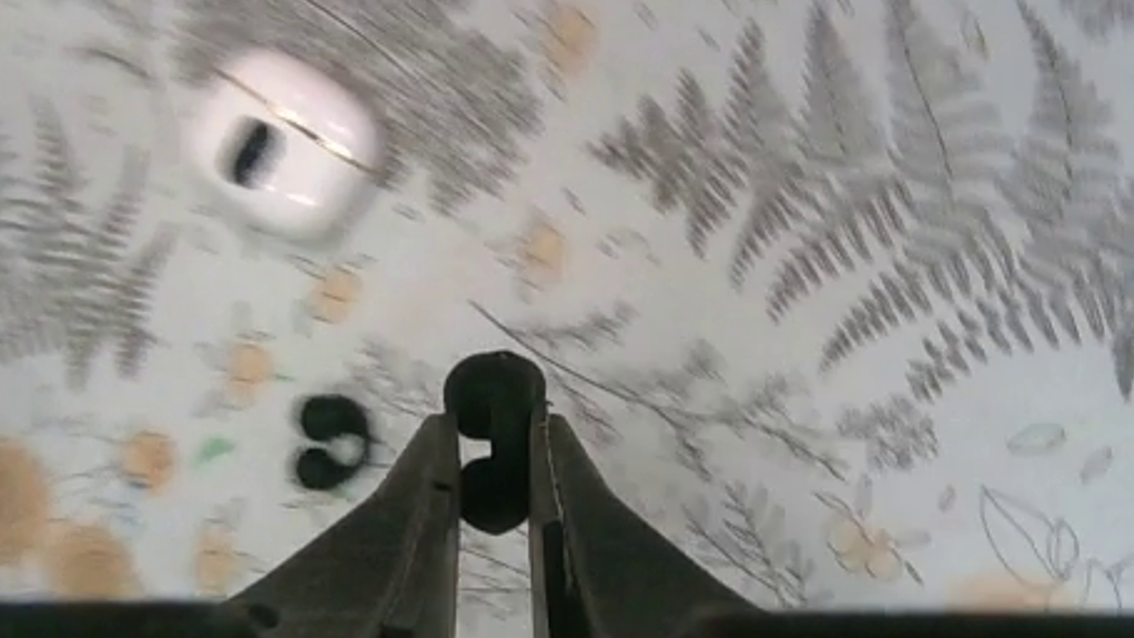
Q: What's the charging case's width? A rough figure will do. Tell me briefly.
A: Just about 5 cm.
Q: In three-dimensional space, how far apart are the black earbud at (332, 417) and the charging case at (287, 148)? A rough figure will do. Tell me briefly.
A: ~7 cm
